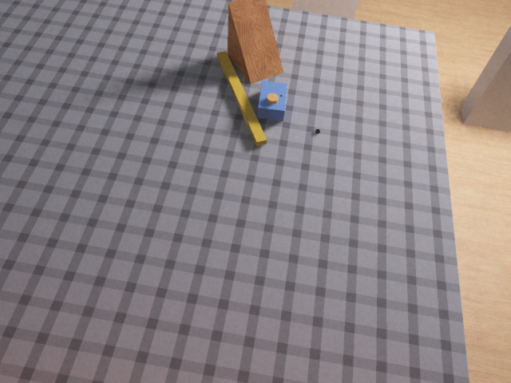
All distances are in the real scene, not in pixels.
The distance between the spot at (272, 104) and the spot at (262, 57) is 15.1 cm.
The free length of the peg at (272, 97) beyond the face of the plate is 0.9 cm.
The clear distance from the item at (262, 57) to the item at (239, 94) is 0.6 cm.
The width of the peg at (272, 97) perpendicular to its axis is 2.5 cm.
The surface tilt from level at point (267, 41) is 50°.
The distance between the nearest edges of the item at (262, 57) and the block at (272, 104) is 3.1 cm.
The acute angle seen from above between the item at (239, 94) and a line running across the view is 71°.
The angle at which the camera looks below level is 56°.
